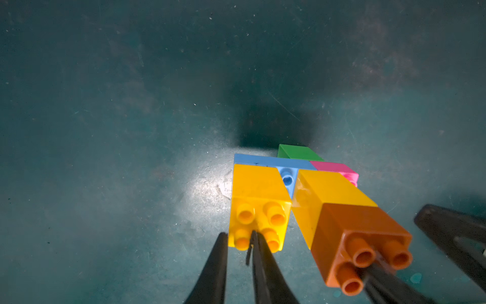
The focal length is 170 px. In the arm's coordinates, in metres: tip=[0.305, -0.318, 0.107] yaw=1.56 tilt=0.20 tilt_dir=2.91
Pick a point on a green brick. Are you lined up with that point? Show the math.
Green brick: pixel (298, 152)
Spot straight below the gripper: (240, 245)
Offset right in the image ≈ 0.057 m
Offset up in the image ≈ 0.029 m
Image right, in the arm's axes = (cos(yaw), sin(yaw)) = (cos(1.56), sin(1.56)) = (0.011, 1.000)
Image up, in the arm's axes = (-sin(yaw), cos(yaw)) = (-1.000, 0.011)
Move = offset right * image right + offset up * image up = 0.057 * (0.011, 1.000) + 0.029 * (-1.000, 0.011) = (-0.028, 0.057) m
Goal = tip + move = (0.305, -0.318) + (-0.028, 0.057) = (0.277, -0.261) m
Distance to move = sqrt((-0.028)^2 + 0.057^2) = 0.064 m
Lined up (within 0.02 m)? 0.064 >= 0.02, so no
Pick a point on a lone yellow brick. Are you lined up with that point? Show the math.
Lone yellow brick: pixel (256, 189)
Spot straight below the gripper: (240, 245)
Offset right in the image ≈ 0.010 m
Offset up in the image ≈ 0.027 m
Image right, in the arm's axes = (cos(yaw), sin(yaw)) = (cos(1.56), sin(1.56)) = (0.011, 1.000)
Image up, in the arm's axes = (-sin(yaw), cos(yaw)) = (-1.000, 0.011)
Move = offset right * image right + offset up * image up = 0.010 * (0.011, 1.000) + 0.027 * (-1.000, 0.011) = (-0.027, 0.010) m
Goal = tip + move = (0.305, -0.318) + (-0.027, 0.010) = (0.278, -0.308) m
Distance to move = sqrt((-0.027)^2 + 0.010^2) = 0.029 m
Lined up (within 0.02 m)? 0.029 >= 0.02, so no
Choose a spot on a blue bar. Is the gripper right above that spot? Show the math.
Blue bar: pixel (262, 159)
Spot straight below the gripper: (240, 245)
Offset right in the image ≈ 0.020 m
Offset up in the image ≈ 0.030 m
Image right, in the arm's axes = (cos(yaw), sin(yaw)) = (cos(1.56), sin(1.56)) = (0.011, 1.000)
Image up, in the arm's axes = (-sin(yaw), cos(yaw)) = (-1.000, 0.011)
Move = offset right * image right + offset up * image up = 0.020 * (0.011, 1.000) + 0.030 * (-1.000, 0.011) = (-0.030, 0.020) m
Goal = tip + move = (0.305, -0.318) + (-0.030, 0.020) = (0.275, -0.298) m
Distance to move = sqrt((-0.030)^2 + 0.020^2) = 0.036 m
Lined up (within 0.02 m)? 0.036 >= 0.02, so no
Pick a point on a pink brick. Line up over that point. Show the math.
Pink brick: pixel (333, 168)
Spot straight below the gripper: (240, 245)
Offset right in the image ≈ 0.074 m
Offset up in the image ≈ 0.026 m
Image right, in the arm's axes = (cos(yaw), sin(yaw)) = (cos(1.56), sin(1.56)) = (0.011, 1.000)
Image up, in the arm's axes = (-sin(yaw), cos(yaw)) = (-1.000, 0.011)
Move = offset right * image right + offset up * image up = 0.074 * (0.011, 1.000) + 0.026 * (-1.000, 0.011) = (-0.025, 0.074) m
Goal = tip + move = (0.305, -0.318) + (-0.025, 0.074) = (0.280, -0.244) m
Distance to move = sqrt((-0.025)^2 + 0.074^2) = 0.078 m
Lined up to begin with (within 0.02 m)? 0.078 >= 0.02, so no
